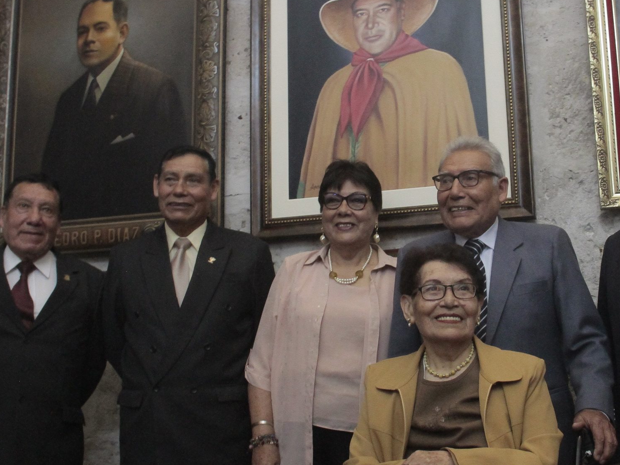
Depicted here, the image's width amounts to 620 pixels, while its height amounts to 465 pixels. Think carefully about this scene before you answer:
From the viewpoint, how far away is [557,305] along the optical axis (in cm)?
235

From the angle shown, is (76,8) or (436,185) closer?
(436,185)

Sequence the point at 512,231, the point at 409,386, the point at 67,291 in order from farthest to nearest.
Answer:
the point at 67,291, the point at 512,231, the point at 409,386

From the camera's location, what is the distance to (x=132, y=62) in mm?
3997

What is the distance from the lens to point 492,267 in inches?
95.0

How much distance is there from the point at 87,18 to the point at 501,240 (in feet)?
9.25

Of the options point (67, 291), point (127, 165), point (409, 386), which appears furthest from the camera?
point (127, 165)

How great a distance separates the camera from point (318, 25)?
366 centimetres

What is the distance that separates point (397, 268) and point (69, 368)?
4.71 feet

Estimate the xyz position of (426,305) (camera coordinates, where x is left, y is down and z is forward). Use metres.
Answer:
(-0.35, 0.22, 2.13)

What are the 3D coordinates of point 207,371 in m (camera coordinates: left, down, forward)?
(0.39, 0.54, 2.80)

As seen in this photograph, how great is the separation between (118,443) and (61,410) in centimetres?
73

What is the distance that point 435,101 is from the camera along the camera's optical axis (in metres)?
3.35

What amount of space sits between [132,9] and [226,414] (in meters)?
2.39

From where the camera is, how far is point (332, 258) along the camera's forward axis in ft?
9.43

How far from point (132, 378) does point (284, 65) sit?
1.73 metres

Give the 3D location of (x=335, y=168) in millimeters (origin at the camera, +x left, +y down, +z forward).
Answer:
(-106, -252, 2855)

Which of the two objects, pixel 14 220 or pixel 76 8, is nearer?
pixel 14 220

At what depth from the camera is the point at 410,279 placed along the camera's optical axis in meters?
2.24

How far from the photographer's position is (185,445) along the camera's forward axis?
271 cm

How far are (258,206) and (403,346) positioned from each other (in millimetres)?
1374

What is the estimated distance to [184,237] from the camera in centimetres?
308

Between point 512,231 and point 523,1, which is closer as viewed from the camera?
point 512,231
